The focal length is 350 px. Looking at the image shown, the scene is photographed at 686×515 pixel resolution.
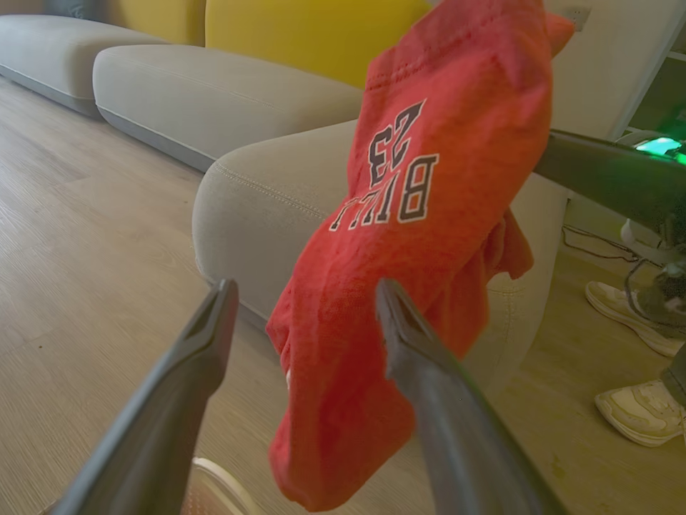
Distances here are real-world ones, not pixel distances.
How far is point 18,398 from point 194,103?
0.924 metres

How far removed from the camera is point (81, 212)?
94.1 centimetres

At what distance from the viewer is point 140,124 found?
49.60 inches

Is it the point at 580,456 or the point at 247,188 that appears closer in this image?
the point at 247,188

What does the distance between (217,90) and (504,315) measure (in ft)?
3.337

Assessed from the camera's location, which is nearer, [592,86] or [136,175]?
[136,175]

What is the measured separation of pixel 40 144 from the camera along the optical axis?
4.041 feet

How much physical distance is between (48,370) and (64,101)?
5.107 ft

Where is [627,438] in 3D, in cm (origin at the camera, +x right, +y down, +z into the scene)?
(55.8, 35.5, 71.2)

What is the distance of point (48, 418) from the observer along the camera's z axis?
0.506 metres

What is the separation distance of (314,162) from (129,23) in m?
2.063

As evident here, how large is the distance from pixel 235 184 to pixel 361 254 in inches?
18.07

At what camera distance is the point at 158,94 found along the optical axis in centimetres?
115.3

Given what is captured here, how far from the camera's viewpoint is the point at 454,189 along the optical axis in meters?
0.137

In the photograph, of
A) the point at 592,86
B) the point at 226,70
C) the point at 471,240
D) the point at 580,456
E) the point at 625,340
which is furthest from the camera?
the point at 592,86

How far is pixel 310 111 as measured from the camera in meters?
0.967

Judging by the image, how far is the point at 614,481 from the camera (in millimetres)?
630

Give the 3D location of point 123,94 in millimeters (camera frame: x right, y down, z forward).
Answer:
(-846, -632, 1254)

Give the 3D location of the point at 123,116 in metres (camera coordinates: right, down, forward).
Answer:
(-0.875, -0.560, 1.298)

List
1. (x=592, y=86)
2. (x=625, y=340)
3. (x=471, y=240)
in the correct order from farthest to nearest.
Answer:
1. (x=592, y=86)
2. (x=625, y=340)
3. (x=471, y=240)

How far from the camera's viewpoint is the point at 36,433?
1.587ft

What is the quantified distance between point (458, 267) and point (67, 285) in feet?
2.878
